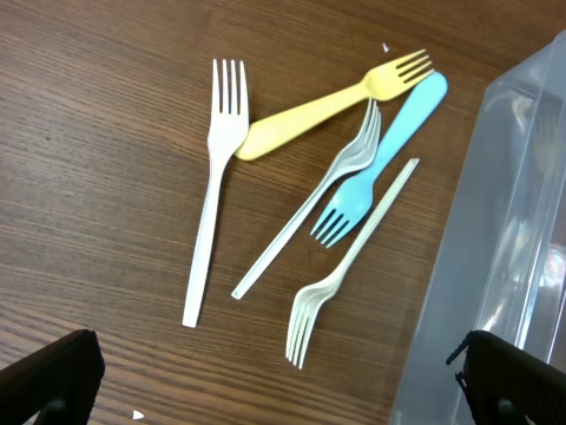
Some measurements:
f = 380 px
Question: Find the depth of the point at x=103, y=123. (Unit: millimetres) Just the number.
Answer: 244

Question: Give me the depth of the point at x=471, y=123. (Unit: millimetres) Just the number.
Answer: 296

Question: How much deeper does the point at x=552, y=302 sit in the image than the point at x=165, y=335? (Unit: millimetres) Just the number.
Answer: 54

Question: camera to the point at x=301, y=150 distance pls
(Unit: millimetres) Just the number.
Answer: 267

